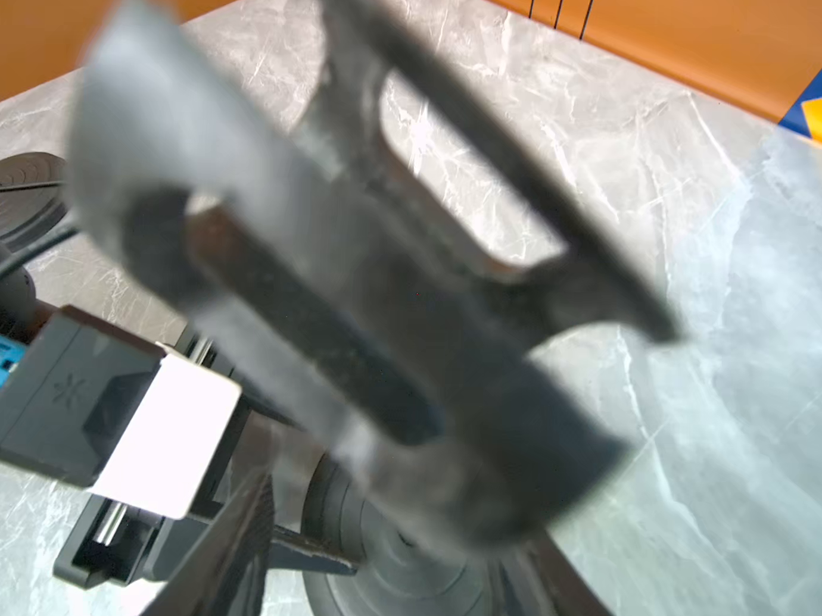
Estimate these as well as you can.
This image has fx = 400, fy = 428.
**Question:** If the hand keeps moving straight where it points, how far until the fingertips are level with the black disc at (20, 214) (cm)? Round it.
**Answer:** 25 cm

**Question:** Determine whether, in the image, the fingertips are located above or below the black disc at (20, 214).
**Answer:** below

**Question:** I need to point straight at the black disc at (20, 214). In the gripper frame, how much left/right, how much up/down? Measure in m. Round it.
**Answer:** 0.30 m to the left; 0.03 m down

